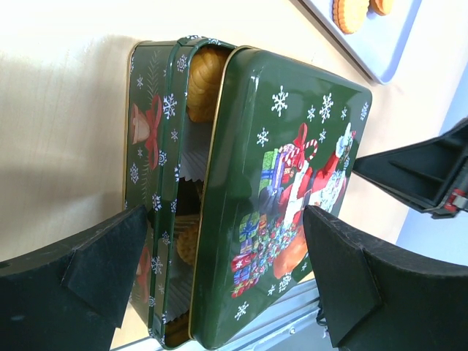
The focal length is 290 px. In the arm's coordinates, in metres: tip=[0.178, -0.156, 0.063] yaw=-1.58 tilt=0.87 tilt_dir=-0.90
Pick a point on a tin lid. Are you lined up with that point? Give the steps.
Tin lid: pixel (291, 118)
Spot straight below the gripper: (224, 210)
Gap right in the picture ≈ 0.037 m
Gap up in the picture ≈ 0.044 m
Picture right, in the arm's axes = (cos(yaw), sin(yaw)) = (cos(-1.58), sin(-1.58)) = (-0.009, -1.000)
Picture up, in the arm's axes = (-sin(yaw), cos(yaw)) = (1.000, -0.009)
Move = gap right × picture right + gap up × picture up = 0.037 × (-0.009, -1.000) + 0.044 × (1.000, -0.009) = (0.044, -0.037) m
Goal = tip + move = (0.178, -0.156) + (0.044, -0.037) = (0.222, -0.193) m
Length of the move = √(0.044² + (-0.037)²) = 0.057 m
Lined up (within 0.02 m)? 0.057 ≥ 0.02, so no
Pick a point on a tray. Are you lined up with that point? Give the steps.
Tray: pixel (377, 44)
Spot straight below the gripper: (224, 210)
Gap right in the picture ≈ 0.279 m
Gap up in the picture ≈ 0.091 m
Picture right, in the arm's axes = (cos(yaw), sin(yaw)) = (cos(-1.58), sin(-1.58)) = (-0.009, -1.000)
Picture up, in the arm's axes = (-sin(yaw), cos(yaw)) = (1.000, -0.009)
Move = gap right × picture right + gap up × picture up = 0.279 × (-0.009, -1.000) + 0.091 × (1.000, -0.009) = (0.088, -0.280) m
Goal = tip + move = (0.178, -0.156) + (0.088, -0.280) = (0.266, -0.436) m
Length of the move = √(0.088² + (-0.280)²) = 0.294 m
Lined up (within 0.02 m)? 0.294 ≥ 0.02, so no
